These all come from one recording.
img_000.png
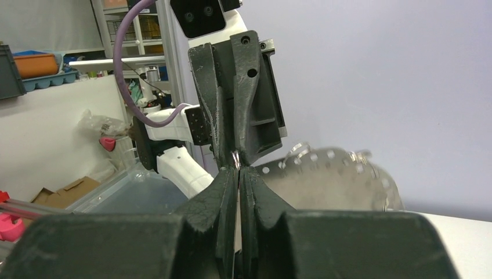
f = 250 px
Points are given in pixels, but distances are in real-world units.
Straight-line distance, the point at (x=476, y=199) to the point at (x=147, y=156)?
740 millimetres.

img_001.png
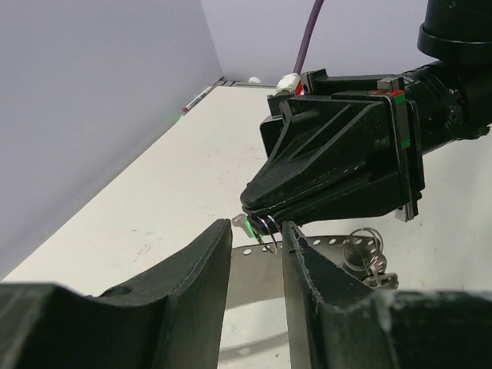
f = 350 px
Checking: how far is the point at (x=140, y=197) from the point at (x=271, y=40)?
503 millimetres.

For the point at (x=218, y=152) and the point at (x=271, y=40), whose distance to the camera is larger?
The point at (x=271, y=40).

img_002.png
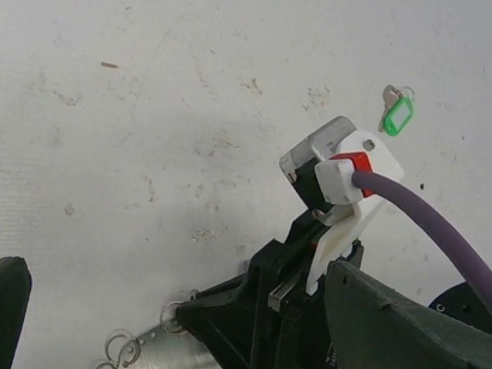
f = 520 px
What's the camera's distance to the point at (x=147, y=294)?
354 millimetres.

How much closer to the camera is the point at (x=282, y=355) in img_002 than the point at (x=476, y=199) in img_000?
295 millimetres.

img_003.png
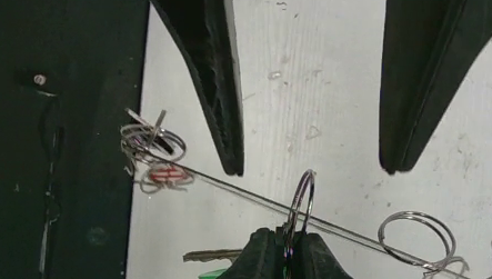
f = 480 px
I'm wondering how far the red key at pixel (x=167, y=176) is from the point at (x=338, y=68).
176 millimetres.

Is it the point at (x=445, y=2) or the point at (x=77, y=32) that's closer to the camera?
The point at (x=445, y=2).

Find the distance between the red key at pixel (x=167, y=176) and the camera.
408 millimetres.

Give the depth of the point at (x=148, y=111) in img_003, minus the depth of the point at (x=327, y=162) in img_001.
252 millimetres.

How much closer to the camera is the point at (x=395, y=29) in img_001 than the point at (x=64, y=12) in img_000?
1769 millimetres.

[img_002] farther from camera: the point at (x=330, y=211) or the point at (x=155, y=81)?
The point at (x=155, y=81).

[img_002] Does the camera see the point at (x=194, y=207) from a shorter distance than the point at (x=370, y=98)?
Yes.

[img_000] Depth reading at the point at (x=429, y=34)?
475 millimetres.

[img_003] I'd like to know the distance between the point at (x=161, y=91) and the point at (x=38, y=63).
96 millimetres.

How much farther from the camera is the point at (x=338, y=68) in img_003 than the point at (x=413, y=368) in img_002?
337 millimetres.

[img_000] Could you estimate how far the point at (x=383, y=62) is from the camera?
518 millimetres.

